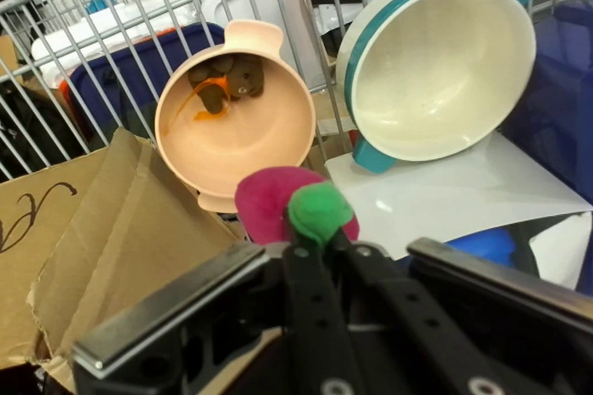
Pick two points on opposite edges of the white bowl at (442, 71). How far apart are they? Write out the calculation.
Physical size ≈ 12.9 cm
Edge pixels: (344, 90), (536, 48)
Apparent size = √((536 - 344)² + (90 - 48)²) = 197 px
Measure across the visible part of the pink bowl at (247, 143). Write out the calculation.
Physical size ≈ 11.5 cm
Edge pixels: (168, 166), (295, 71)
Apparent size = √((295 - 168)² + (166 - 71)²) = 159 px
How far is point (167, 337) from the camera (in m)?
0.09
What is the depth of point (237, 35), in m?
0.27
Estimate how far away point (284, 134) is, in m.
0.33
